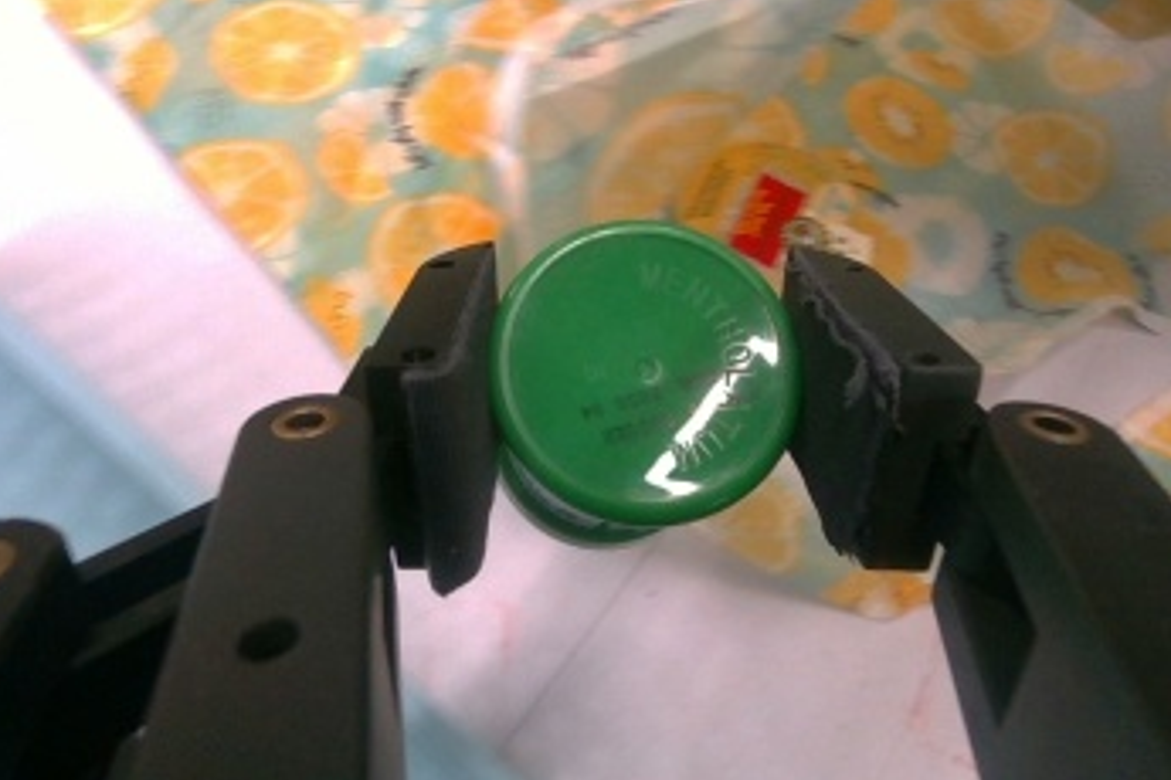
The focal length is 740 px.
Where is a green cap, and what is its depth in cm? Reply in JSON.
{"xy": [643, 378], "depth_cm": 8.4}
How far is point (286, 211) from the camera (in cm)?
25.4
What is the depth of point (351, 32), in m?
0.290
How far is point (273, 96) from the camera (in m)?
0.272
